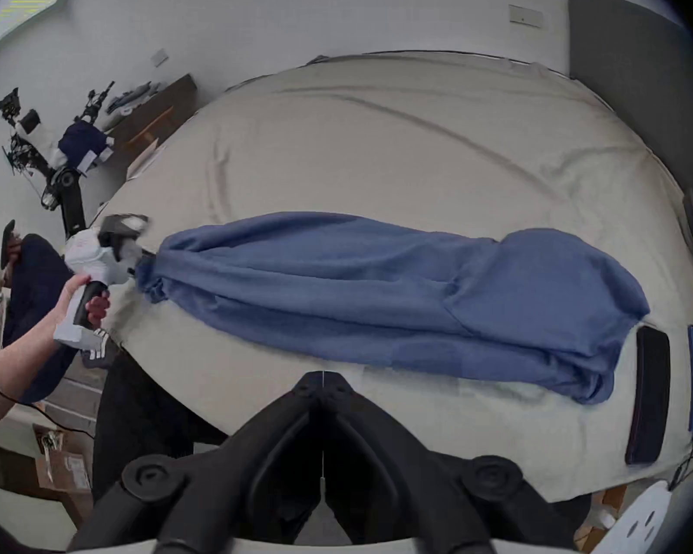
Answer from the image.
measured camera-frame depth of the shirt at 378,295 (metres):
0.219
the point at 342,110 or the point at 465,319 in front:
point at 465,319
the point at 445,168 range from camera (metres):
0.327
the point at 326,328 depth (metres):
0.228
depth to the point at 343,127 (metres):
0.454
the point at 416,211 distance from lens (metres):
0.294
